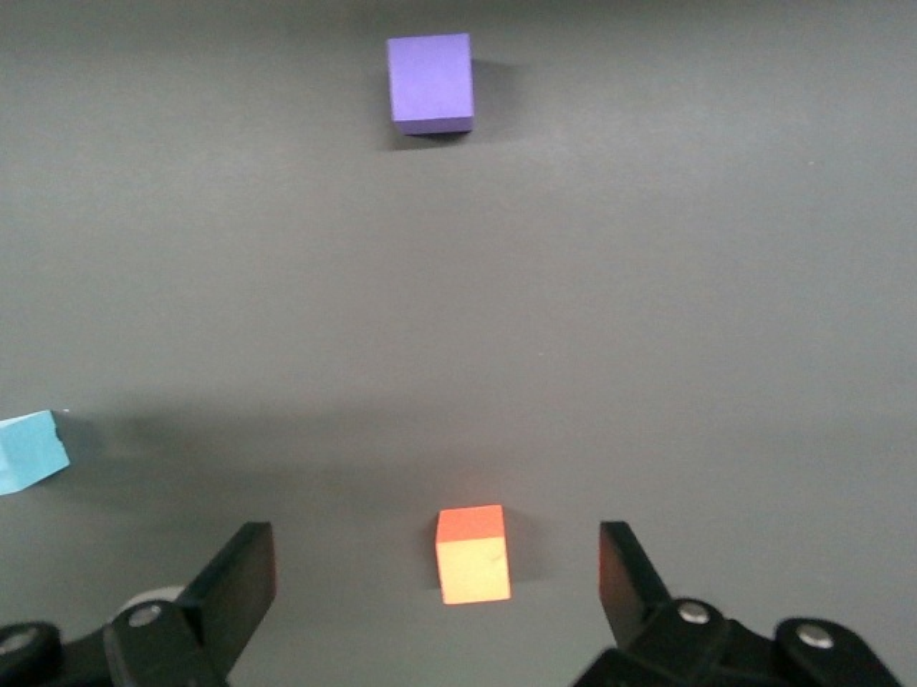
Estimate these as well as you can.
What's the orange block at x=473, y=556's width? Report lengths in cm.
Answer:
6.6 cm
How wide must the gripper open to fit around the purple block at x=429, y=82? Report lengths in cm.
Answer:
6.3 cm
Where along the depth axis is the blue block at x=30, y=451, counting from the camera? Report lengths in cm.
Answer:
51.1 cm
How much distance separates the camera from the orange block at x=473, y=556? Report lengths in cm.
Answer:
49.7 cm
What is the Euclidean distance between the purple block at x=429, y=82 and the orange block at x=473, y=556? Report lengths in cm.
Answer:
39.9 cm
